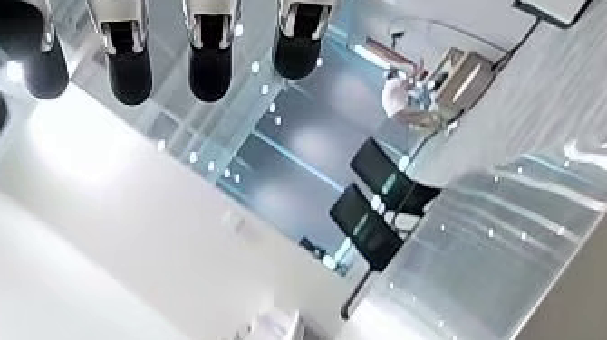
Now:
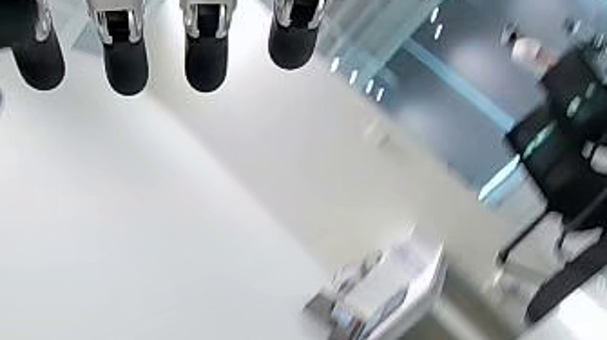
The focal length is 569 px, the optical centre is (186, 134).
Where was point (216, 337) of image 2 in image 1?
out of view
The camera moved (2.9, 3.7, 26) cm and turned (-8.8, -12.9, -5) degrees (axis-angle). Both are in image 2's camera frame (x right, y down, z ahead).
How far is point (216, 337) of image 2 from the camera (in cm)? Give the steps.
Match in image 1: out of view, so can't triangulate
Depth ≈ 142.2 cm
